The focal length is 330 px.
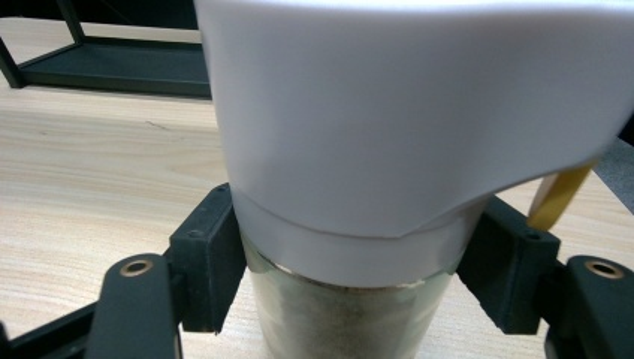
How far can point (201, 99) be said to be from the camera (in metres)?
0.34

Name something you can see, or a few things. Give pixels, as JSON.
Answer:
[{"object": "white-capped jar", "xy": [389, 150]}]

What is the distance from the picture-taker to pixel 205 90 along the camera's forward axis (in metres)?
0.34

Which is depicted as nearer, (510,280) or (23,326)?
(510,280)

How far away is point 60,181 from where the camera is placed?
229mm

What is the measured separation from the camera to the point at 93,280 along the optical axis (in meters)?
0.17

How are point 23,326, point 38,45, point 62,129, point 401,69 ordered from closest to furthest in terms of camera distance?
point 401,69 < point 23,326 < point 62,129 < point 38,45

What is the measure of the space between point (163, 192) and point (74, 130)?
5.30 inches

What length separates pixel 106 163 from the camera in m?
0.25

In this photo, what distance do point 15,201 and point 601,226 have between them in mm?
385

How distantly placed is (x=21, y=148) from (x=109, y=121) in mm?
67

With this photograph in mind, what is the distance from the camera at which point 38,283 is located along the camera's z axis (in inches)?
6.49

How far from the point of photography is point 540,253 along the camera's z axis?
2.63 inches

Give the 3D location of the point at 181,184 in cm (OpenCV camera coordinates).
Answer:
(-9.7, 0.4, 23.3)

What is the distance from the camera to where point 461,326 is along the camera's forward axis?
163mm

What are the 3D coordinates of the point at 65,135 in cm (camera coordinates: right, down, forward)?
(-21.7, -3.8, 27.8)

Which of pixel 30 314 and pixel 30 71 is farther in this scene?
pixel 30 71
